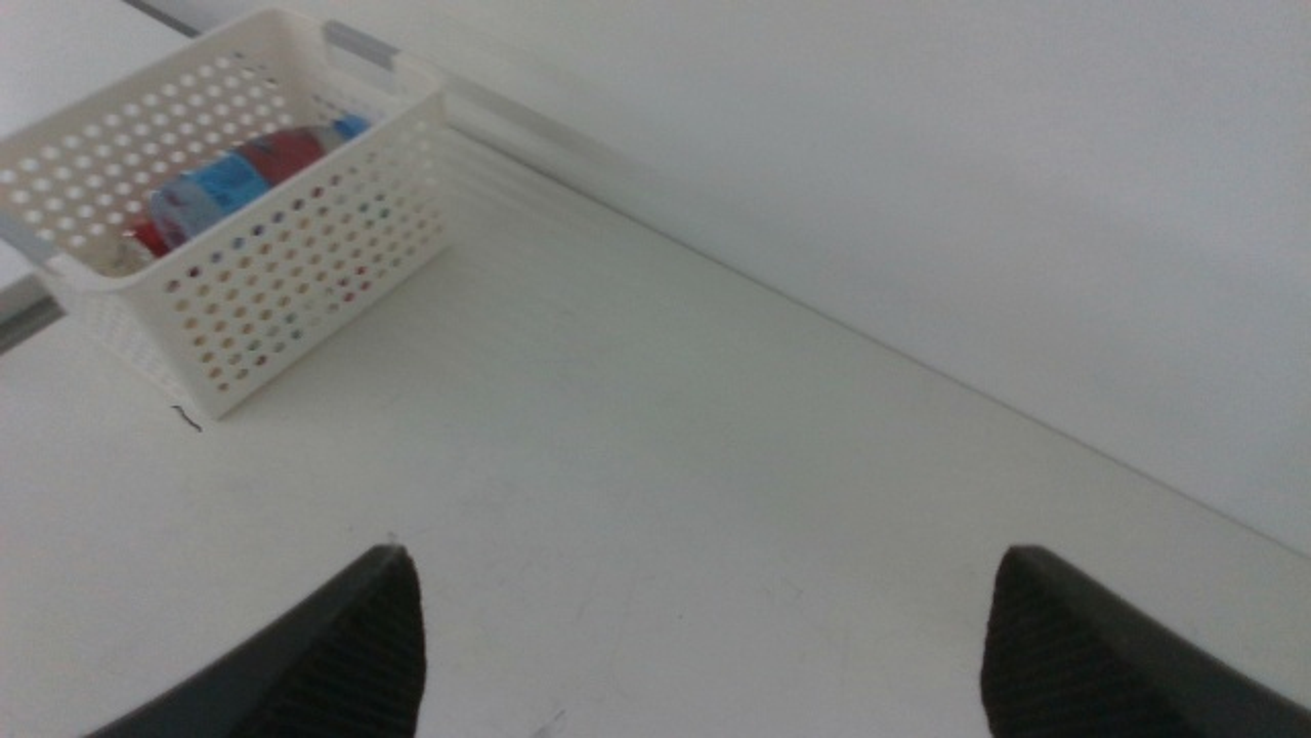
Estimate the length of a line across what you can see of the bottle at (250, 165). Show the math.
Actual span ≈ 13.8 cm
Endpoints: (156, 225), (316, 125)
Apparent span = √((316 − 156)² + (225 − 125)²) = 189 px
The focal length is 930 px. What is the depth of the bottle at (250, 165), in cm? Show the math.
Distance from the camera = focal length × actual span ÷ apparent span = 930 × 13.8 ÷ 189 = 67.9 cm
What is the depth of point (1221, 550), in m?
0.583
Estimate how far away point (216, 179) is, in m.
0.645
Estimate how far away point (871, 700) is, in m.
0.518
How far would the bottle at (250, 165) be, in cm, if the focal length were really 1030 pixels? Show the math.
Distance from the camera = focal length × actual span ÷ apparent span = 1030 × 13.8 ÷ 189 = 75.2 cm
